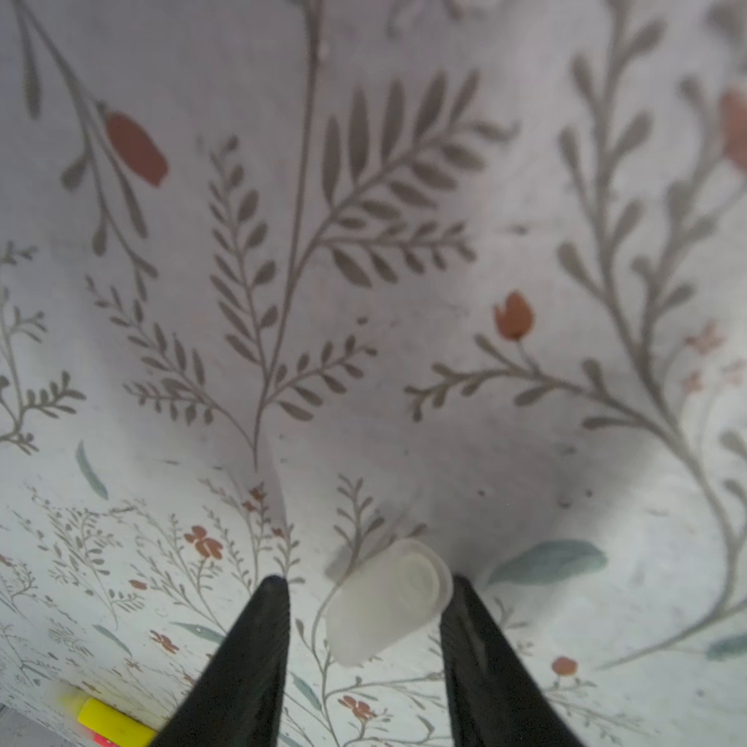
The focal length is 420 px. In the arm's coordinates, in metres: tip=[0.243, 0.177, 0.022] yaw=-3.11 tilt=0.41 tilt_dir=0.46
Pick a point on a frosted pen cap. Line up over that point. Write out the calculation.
Frosted pen cap: pixel (397, 592)
Spot straight below the gripper: (370, 576)
Offset right in the picture ≈ 0.007 m
Offset up in the picture ≈ 0.000 m
Picture right, in the arm's axes = (cos(yaw), sin(yaw)) = (cos(-3.11), sin(-3.11)) = (-1.000, -0.032)
Picture up, in the arm's axes = (-sin(yaw), cos(yaw)) = (0.032, -1.000)
Move = offset right · picture right + offset up · picture up = 0.007 · (-1.000, -0.032) + 0.000 · (0.032, -1.000) = (-0.007, 0.000) m
Target = tip + move = (0.243, 0.177) + (-0.007, 0.000) = (0.236, 0.177) m
Distance to move = √((-0.007)² + 0.000²) = 0.007 m
Lined up already (within 0.02 m)? 0.007 < 0.02, so yes
